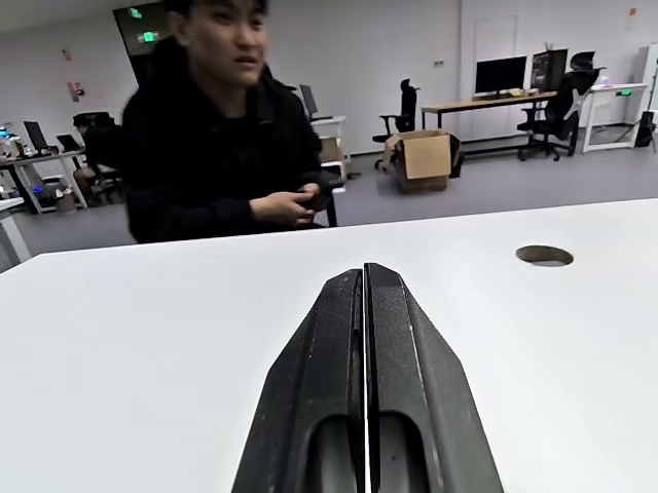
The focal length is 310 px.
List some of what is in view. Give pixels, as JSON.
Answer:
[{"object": "cardboard box", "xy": [424, 158]}]

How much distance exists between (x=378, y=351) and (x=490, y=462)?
2.5cm

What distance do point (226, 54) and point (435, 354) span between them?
2.743ft

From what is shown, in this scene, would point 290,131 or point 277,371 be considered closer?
point 277,371

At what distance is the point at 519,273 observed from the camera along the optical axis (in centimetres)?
34.6

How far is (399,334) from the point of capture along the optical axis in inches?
2.52

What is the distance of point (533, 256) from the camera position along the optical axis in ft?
1.249

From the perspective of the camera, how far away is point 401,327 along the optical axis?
66mm

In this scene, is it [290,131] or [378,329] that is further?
[290,131]

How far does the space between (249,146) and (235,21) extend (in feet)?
0.832

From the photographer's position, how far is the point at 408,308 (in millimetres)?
70

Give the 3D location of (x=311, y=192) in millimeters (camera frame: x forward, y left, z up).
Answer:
(837, 74, 195)

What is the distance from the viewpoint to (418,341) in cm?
6.3

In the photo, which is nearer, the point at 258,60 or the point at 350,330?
the point at 350,330

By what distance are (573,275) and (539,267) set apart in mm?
32

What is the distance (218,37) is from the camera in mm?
667

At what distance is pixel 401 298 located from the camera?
0.073 m

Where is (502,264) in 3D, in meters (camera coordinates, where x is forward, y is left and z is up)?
(0.367, -0.193, 0.001)
